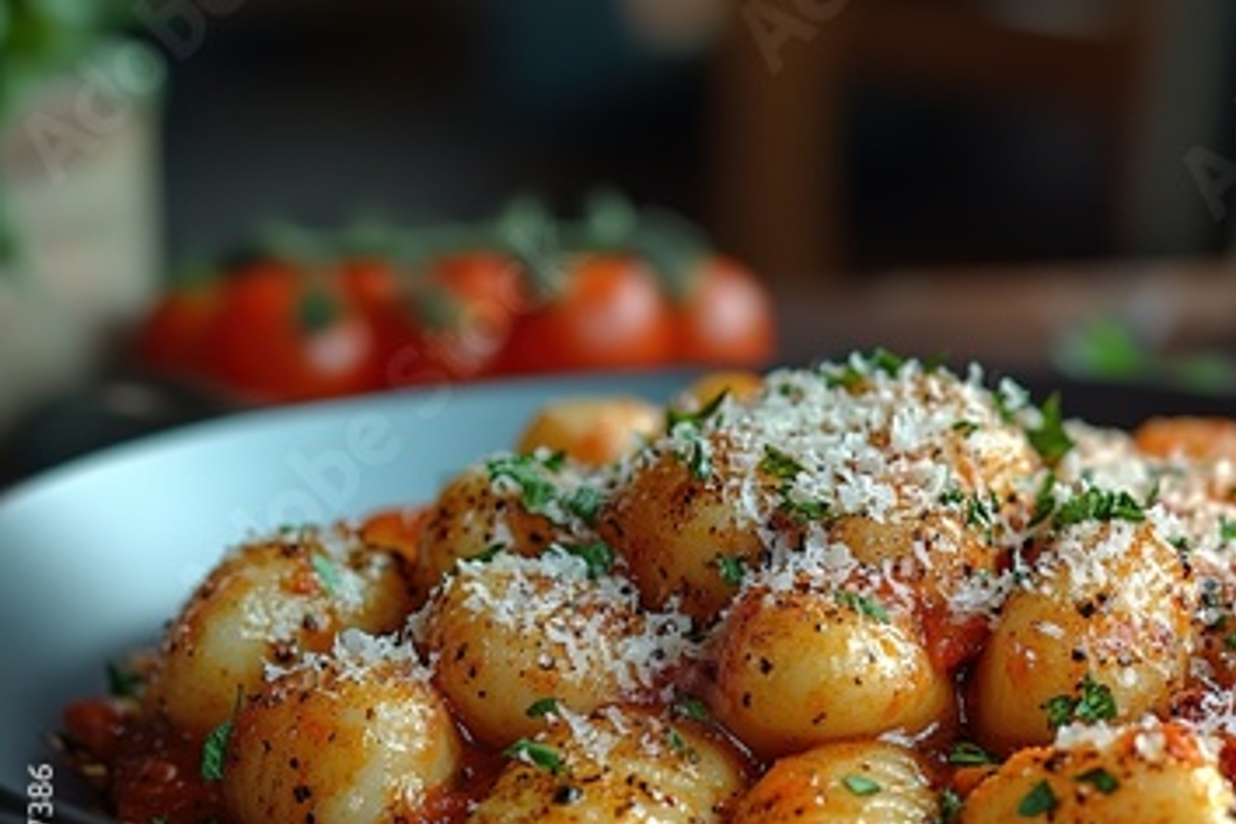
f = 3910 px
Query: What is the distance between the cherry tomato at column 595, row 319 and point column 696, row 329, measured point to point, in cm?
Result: 2.4
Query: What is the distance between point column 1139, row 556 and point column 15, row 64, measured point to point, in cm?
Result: 30.5
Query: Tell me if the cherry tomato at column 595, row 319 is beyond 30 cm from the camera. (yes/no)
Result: Yes.
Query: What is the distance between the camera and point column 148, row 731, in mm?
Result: 429
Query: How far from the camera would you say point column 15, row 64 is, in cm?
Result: 64.3
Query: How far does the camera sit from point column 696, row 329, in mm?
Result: 734
